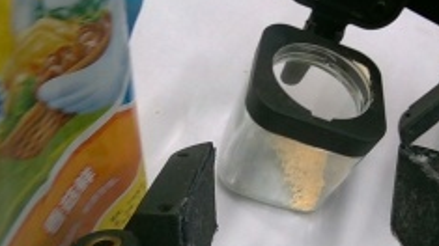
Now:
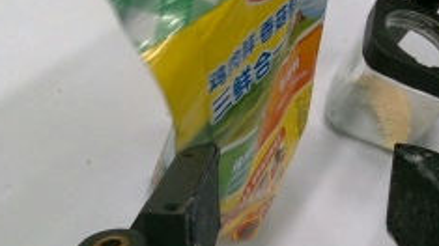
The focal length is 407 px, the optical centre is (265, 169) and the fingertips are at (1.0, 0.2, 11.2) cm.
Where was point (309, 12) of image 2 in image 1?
[79, 104]
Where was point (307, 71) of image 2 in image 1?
[118, 179]
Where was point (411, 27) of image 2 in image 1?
[312, 61]
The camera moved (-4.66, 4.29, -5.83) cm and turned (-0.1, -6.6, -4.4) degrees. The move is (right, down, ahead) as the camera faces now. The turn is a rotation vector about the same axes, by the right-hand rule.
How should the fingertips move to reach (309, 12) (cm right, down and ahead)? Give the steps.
Match in image 1: (79, 104)
Lens distortion: small
Corrected for the turn = (79, 104) rotated by (0.1, 6.6, 4.4) degrees = (138, 94)
Shift in x = 138 - 309 = -171 px
Pixels from centre = 138 - 265 = -127 px
Depth = (focal length * move right - pixels from centre * move ahead) / shift = (407 * (-4.66) - (-127) * (-5.83)) / (-171) = (-1896.62 - 740.41) / (-171) = -2637.03 / (-171) = 15.4 cm
Right of the camera = (x - centre x) * depth / focal length = (309 - 265) * 15.4 / 407 = 1.7 cm
Down from the camera = (y - centre y) * depth / focal length = (12 - 169) * 15.4 / 407 = -5.9 cm
From the fingertips = (right, down, depth) - fingertips = (1.7, -5.9, 15.4) - (1.0, 0.2, 11.2) = (0.7, -6.1, 4.2) cm
If I closed now, would that point be between the fingertips? no
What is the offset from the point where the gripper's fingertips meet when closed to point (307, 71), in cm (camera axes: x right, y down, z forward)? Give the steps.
Match in image 1: (118, 179)
Lens distortion: small
Corrected for the turn = (118, 179) rotated by (0.1, 6.6, 4.4) degrees = (169, 169)
Shift in x = 169 - 307 = -138 px
Pixels from centre = 169 - 265 = -96 px
Depth = (focal length * move right - pixels from centre * move ahead) / shift = (407 * (-4.66) - (-96) * (-5.83)) / (-138) = (-1896.62 - 559.68) / (-138) = -2456.3 / (-138) = 17.8 cm
Right of the camera = (x - centre x) * depth / focal length = (307 - 265) * 17.8 / 407 = 1.8 cm
Down from the camera = (y - centre y) * depth / focal length = (71 - 169) * 17.8 / 407 = -4.3 cm
From the fingertips = (right, down, depth) - fingertips = (1.8, -4.3, 17.8) - (1.0, 0.2, 11.2) = (0.8, -4.5, 6.6) cm
If I closed now, would that point be between the fingertips? no
